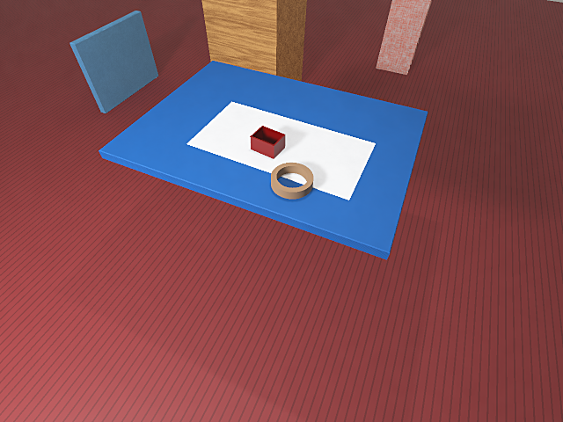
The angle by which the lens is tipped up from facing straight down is 40 deg.
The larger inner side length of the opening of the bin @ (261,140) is 6.7 centimeters.
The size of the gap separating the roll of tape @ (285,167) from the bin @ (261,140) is 4.9 centimeters.
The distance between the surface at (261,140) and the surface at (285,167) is 10.2 centimeters.
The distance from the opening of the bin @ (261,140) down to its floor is 4.0 centimeters.
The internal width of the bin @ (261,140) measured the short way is 5.0 centimeters.
